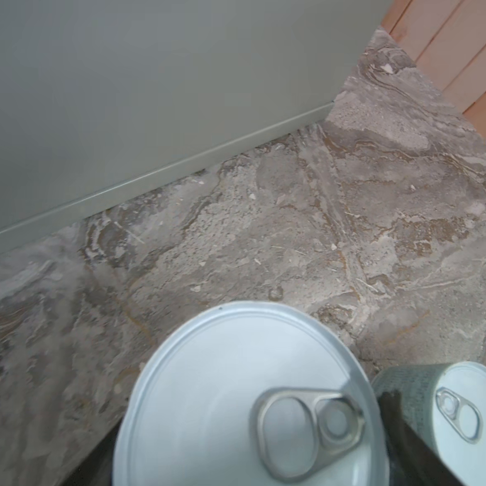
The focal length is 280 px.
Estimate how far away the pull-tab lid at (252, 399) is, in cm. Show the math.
Actual size ≈ 7.3 cm
Edges: (130, 399), (375, 399)
Apparent size = 375 - 130 = 245 px
Distance = focal length · actual size / apparent size = 280 · 7.3 / 245 = 8.3 cm
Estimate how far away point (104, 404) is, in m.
0.167
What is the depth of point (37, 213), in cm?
17.3
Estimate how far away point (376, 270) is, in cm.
26.3
